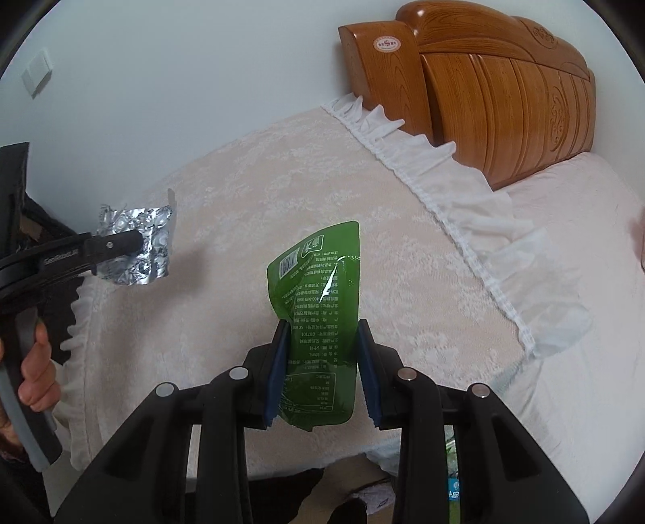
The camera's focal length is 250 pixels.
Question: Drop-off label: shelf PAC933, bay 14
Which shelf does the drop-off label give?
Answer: The label gives shelf PAC933.

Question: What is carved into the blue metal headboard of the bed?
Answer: The headboard isn't blue metal; it is brown wood with carved decorative patterns.

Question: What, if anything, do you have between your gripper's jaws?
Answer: You have a green plastic pouch with white printing between your jaws.

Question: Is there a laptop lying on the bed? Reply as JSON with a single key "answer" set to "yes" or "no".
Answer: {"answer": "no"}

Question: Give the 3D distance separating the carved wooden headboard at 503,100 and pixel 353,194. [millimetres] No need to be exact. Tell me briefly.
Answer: About 553 mm.

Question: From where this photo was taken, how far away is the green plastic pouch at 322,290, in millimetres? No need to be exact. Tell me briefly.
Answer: It's roughly 114 mm from the lens.

